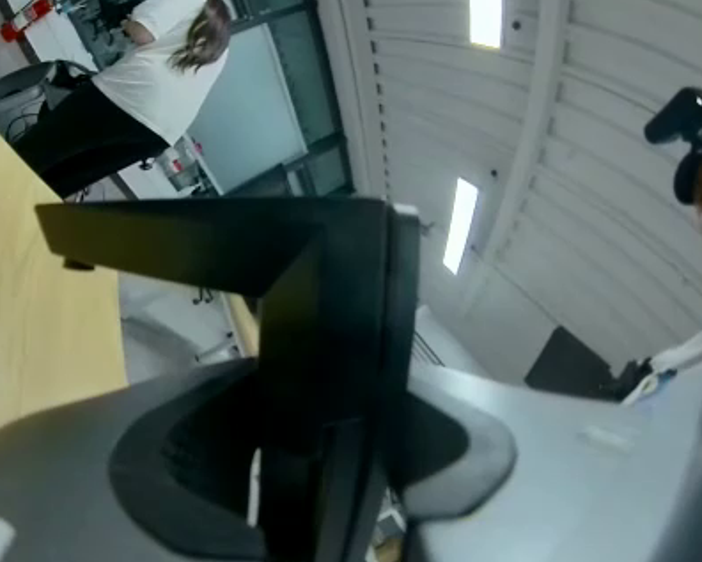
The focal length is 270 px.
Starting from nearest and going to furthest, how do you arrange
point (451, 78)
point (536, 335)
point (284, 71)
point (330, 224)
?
point (330, 224) < point (451, 78) < point (284, 71) < point (536, 335)

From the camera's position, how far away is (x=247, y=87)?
2.068m

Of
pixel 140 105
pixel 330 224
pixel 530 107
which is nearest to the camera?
pixel 330 224

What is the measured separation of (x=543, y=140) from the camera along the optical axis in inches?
56.24

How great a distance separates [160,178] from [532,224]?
126.59 inches

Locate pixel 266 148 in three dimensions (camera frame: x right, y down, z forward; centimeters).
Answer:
(-92.6, -150.0, 266.1)

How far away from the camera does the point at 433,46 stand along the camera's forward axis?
5.236ft

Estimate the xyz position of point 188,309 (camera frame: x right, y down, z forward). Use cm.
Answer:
(-146.0, 30.4, 217.8)

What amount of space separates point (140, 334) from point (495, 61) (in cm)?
284.0

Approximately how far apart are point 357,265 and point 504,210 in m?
2.206

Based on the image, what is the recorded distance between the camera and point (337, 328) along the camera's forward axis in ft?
0.257

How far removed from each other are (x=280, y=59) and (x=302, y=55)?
0.248 metres

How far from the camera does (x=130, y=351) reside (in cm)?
114.4

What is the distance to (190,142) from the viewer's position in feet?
6.409

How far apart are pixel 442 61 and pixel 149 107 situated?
2084 mm

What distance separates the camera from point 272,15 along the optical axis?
1.645 metres

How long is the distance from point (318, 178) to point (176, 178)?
5.975 feet

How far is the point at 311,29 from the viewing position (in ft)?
6.436

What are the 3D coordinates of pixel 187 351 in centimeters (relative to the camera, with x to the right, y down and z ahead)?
(-119.1, 57.2, 176.2)

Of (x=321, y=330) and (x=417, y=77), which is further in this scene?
(x=417, y=77)

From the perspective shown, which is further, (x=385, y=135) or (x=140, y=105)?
(x=385, y=135)

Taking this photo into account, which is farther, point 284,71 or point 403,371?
point 284,71

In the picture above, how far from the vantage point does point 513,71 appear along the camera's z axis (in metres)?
1.298
